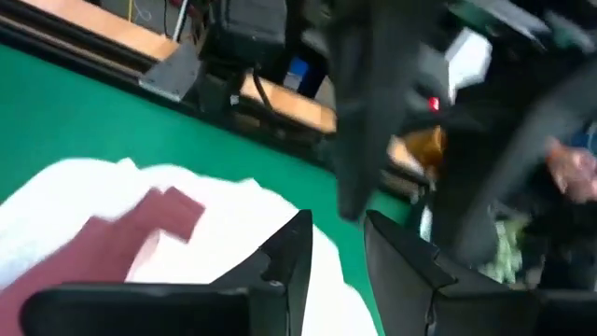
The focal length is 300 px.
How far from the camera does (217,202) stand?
0.222m

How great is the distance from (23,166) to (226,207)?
0.560ft

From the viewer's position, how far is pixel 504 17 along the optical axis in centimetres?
10.3

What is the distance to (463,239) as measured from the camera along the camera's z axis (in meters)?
0.103

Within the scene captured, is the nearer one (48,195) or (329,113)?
(48,195)

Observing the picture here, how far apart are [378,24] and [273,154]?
317 mm

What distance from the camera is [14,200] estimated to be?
166 mm

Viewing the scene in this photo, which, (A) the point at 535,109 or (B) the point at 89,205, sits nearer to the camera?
(A) the point at 535,109

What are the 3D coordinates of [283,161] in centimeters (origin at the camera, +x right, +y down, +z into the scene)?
(-2.3, -1.3, 39.4)

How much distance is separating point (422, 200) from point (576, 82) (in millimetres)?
273

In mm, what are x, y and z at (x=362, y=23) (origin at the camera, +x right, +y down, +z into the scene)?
(21, -50, 103)

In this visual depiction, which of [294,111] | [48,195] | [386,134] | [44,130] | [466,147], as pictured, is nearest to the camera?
[386,134]

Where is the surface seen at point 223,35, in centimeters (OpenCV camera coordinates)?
(-7.5, -13.2, 29.1)

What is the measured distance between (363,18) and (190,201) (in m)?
0.161

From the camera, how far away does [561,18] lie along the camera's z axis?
0.336 ft

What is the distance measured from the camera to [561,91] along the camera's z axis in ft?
0.313

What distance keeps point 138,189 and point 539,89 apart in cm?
22.1

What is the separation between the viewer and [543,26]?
0.349ft

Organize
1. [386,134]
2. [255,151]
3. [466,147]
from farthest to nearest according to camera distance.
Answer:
[255,151] → [466,147] → [386,134]

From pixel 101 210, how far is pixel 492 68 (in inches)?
8.76

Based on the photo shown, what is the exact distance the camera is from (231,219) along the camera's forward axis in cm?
21.5

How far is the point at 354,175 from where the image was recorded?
9.5cm

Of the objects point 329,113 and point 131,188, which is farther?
point 329,113
